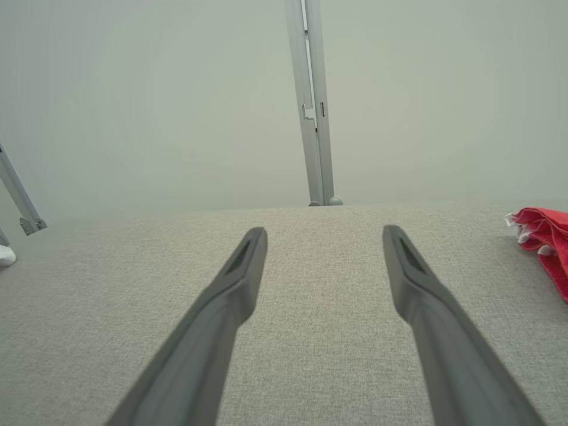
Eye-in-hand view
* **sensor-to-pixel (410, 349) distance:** 0.226 m.
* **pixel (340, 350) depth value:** 0.238 m.
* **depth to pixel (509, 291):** 0.259 m.
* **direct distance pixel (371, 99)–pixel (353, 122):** 0.069 m.
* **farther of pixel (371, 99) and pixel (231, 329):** Pixel (371, 99).
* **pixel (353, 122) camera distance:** 0.734 m.
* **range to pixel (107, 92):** 0.843 m.
